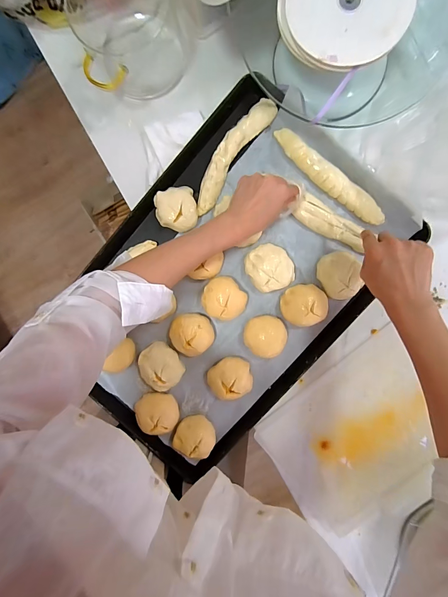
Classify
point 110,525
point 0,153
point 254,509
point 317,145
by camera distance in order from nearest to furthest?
point 110,525 < point 254,509 < point 317,145 < point 0,153

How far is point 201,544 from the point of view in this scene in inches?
9.43

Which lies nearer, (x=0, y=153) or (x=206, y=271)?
(x=206, y=271)

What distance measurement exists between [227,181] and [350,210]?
0.213 meters

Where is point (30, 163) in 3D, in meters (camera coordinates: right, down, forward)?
(-0.875, -0.612, 1.350)

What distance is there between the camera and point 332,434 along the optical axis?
1.783 ft

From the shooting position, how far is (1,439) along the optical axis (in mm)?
189

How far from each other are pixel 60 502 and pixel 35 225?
152.3 cm

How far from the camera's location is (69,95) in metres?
0.518

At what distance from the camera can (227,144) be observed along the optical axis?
490 mm

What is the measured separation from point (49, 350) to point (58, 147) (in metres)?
1.431

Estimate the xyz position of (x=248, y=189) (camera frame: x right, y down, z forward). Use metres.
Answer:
(0.033, -0.149, 0.408)

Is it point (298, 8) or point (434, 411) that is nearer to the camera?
point (434, 411)

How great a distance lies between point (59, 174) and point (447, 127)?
4.789 feet

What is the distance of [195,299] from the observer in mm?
536

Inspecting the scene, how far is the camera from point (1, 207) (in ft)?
4.514

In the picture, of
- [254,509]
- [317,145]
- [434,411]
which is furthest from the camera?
[317,145]

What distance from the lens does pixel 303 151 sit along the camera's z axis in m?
0.485

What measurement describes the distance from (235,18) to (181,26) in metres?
0.091

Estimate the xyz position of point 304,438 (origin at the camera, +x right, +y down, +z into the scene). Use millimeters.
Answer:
(147, 255, 545)

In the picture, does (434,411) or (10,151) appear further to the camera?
(10,151)

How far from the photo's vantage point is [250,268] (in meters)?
0.502

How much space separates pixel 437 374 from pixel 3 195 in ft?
5.672
